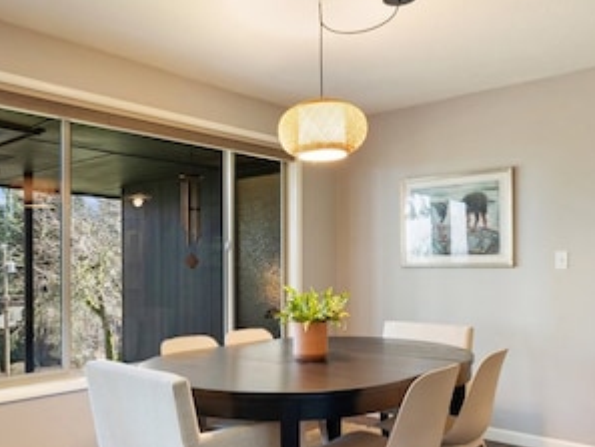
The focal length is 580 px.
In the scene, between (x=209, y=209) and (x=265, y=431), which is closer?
(x=265, y=431)

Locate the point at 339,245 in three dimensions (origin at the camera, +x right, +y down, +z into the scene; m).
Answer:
(0.33, 0.19, 4.78)

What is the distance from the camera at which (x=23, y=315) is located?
113 inches

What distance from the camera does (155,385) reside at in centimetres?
167

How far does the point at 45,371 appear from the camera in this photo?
2.90 meters

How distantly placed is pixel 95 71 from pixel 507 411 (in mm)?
3333

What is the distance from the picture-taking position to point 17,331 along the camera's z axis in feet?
9.29

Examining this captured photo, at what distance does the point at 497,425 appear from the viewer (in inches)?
154

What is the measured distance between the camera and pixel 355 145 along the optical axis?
2.64 meters

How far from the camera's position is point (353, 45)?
3227mm

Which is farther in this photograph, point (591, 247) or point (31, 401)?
point (591, 247)

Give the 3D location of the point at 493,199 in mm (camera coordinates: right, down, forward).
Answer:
(1305, -149, 4029)

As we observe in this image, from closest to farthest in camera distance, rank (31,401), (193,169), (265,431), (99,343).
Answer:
(265,431) → (31,401) → (99,343) → (193,169)

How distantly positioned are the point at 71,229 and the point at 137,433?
1.55 m

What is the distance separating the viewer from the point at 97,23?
2815 millimetres

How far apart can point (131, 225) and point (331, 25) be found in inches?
66.8

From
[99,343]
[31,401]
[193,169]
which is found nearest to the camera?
[31,401]

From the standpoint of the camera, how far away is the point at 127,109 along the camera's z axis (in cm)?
326

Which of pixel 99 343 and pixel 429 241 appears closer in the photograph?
pixel 99 343

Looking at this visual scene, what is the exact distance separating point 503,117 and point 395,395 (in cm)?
260

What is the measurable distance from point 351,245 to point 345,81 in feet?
4.63

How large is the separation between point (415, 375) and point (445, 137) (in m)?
2.53

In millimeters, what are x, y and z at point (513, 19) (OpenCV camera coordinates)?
(1029, -974, 2954)
